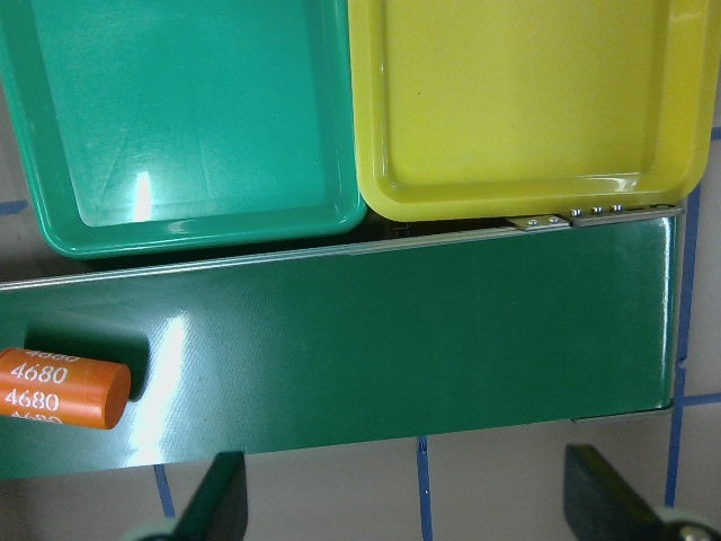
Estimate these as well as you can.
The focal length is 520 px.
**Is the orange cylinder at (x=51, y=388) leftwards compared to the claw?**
Yes

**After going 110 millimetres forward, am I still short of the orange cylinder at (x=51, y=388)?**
Yes

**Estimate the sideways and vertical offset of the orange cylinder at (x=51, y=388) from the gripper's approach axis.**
Left by 222 millimetres; down by 42 millimetres

